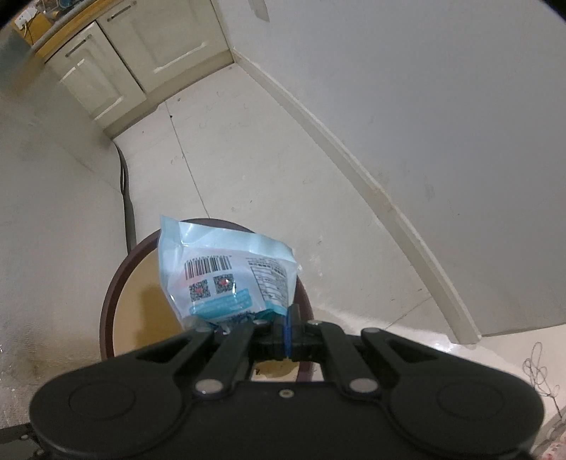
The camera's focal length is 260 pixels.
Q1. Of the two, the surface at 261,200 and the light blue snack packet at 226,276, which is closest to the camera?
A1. light blue snack packet at 226,276

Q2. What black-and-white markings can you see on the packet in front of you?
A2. A barcode and QR codes

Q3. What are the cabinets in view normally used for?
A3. Storing household items

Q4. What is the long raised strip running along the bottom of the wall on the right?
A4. It is a white baseboard.

